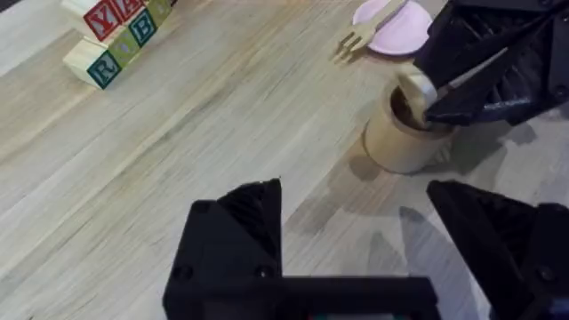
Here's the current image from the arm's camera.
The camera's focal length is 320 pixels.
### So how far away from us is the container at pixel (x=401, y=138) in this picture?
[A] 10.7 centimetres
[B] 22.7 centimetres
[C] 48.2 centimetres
[B] 22.7 centimetres

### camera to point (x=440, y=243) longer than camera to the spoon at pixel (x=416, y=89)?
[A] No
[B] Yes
[B] Yes

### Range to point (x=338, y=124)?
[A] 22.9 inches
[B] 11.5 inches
[B] 11.5 inches

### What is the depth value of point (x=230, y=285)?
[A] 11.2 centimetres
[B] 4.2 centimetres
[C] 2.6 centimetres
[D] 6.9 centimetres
[A] 11.2 centimetres

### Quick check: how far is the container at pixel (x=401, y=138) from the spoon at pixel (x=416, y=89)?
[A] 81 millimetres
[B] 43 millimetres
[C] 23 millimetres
[B] 43 millimetres

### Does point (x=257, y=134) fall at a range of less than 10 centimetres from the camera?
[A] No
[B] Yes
[A] No

